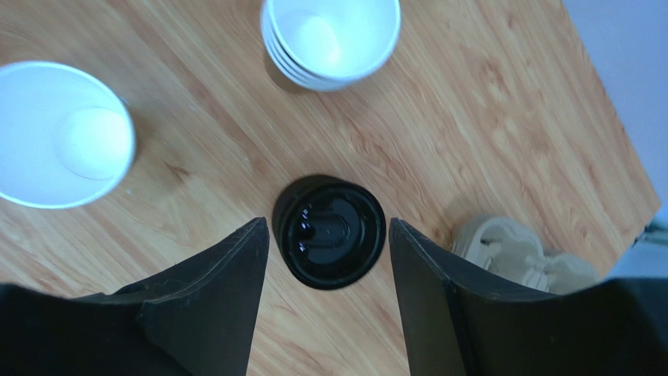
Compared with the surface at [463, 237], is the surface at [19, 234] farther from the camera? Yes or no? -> no
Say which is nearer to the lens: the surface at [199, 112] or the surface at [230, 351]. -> the surface at [230, 351]
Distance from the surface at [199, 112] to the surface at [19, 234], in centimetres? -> about 17.8 cm
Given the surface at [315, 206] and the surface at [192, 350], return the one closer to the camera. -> the surface at [192, 350]
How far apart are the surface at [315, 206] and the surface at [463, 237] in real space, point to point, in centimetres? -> about 17.8 cm
